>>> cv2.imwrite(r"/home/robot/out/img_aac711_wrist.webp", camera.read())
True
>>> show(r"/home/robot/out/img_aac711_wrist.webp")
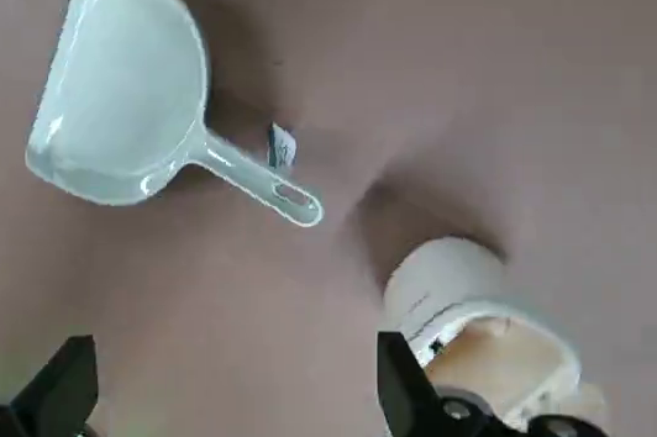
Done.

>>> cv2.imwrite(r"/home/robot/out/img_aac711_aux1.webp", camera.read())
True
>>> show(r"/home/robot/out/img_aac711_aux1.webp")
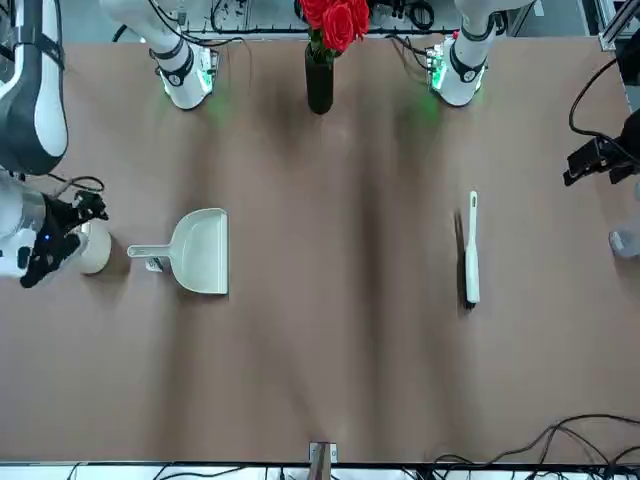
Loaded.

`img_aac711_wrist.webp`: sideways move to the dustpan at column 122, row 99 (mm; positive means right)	-136
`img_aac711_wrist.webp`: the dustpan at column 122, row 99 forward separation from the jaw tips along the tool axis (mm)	330
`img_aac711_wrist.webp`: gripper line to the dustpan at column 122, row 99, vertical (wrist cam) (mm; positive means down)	-86
